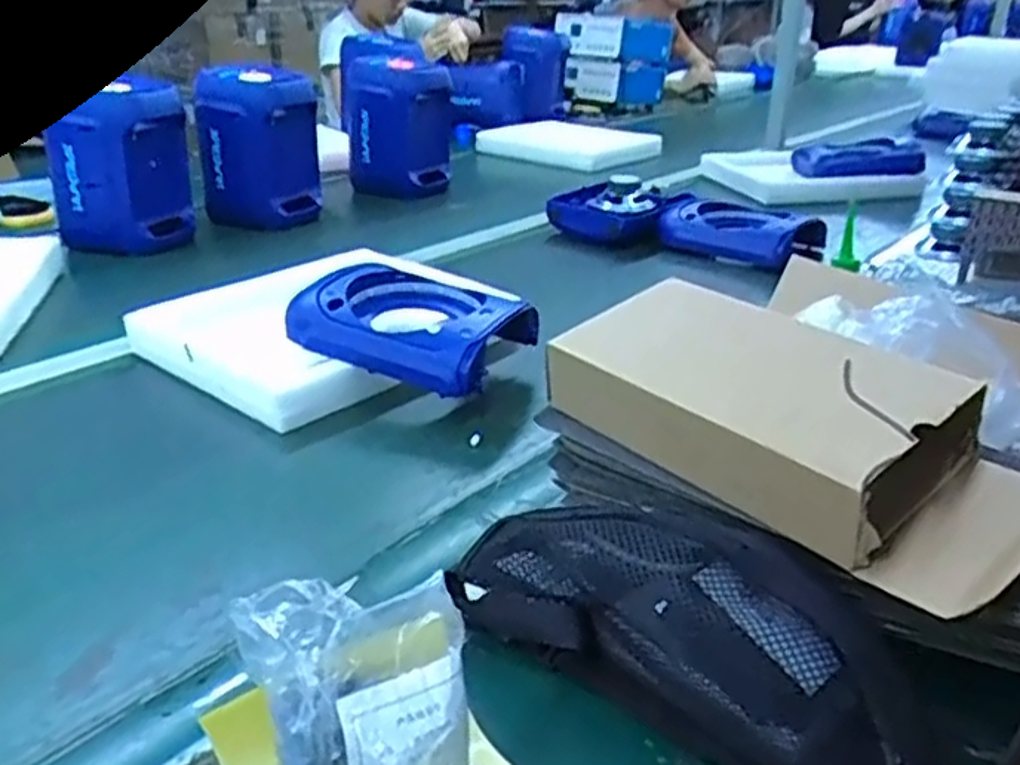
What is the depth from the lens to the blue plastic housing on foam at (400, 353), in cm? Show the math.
Opposite edges: (304, 288), (535, 345)
Actual span parallel to the image plane ≈ 24.9 cm
Span in the image = √((535 − 304)² + (345 − 288)²) = 238 px
Focal length ≈ 880 px
Distance = focal length × actual span ÷ span in the image = 880 × 24.9 ÷ 238 = 92.1 cm
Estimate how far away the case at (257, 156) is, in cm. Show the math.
Opposite edges: (257, 64), (257, 229)
Actual span parallel to the image plane ≈ 25.3 cm
Span in the image = 229 − 64 = 165 px
Distance = focal length × actual span ÷ span in the image = 880 × 25.3 ÷ 165 = 134.9 cm
